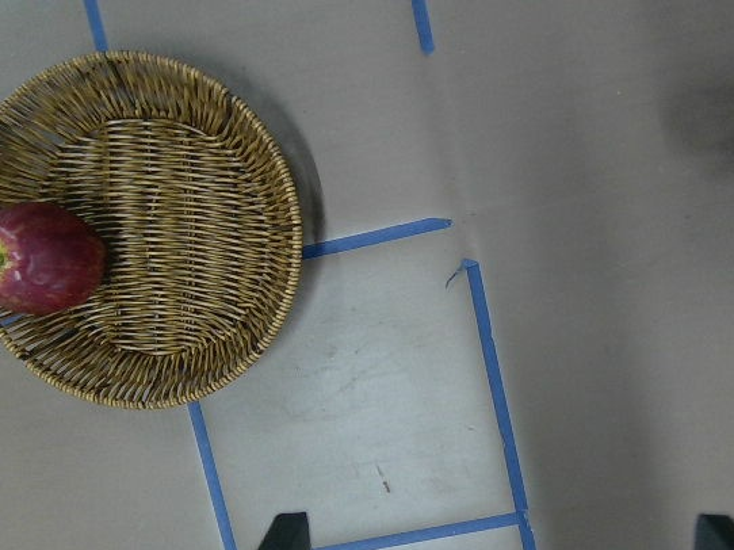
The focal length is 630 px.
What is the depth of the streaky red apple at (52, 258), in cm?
42.8
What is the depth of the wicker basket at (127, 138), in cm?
43.0
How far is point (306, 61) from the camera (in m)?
0.452
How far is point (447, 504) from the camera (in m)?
0.488
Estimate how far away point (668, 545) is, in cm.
48.5
